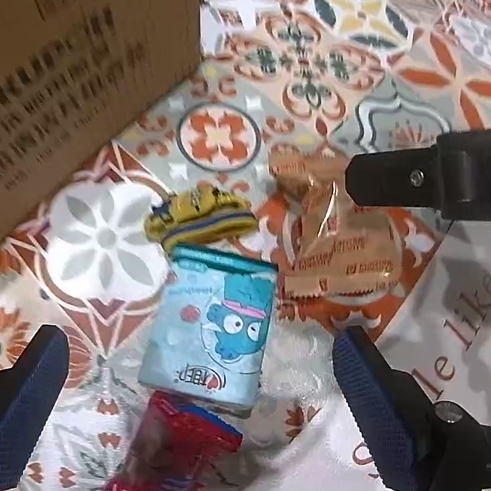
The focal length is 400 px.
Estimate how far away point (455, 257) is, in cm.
21.4
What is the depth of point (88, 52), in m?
0.170
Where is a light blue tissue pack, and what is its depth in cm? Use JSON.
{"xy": [208, 333], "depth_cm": 16.9}
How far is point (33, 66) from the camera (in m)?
0.150
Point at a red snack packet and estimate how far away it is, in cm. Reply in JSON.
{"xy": [166, 480], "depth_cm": 15.0}
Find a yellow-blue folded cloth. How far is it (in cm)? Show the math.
Location: (198, 216)
Edge pixels: (144, 228), (249, 205)
Apparent size = sqrt((249 - 144)**2 + (228 - 205)**2) = 107 px
Real size ~ 5.7 cm
Depth = focal length * real size / apparent size = 400 * 5.7 / 107 = 21.3 cm
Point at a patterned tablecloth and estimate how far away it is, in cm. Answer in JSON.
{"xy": [368, 41], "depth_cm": 27.7}
